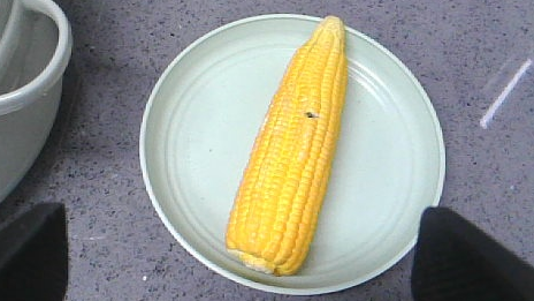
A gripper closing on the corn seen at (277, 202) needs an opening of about 1.8 inches.
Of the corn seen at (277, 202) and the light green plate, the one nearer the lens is the corn.
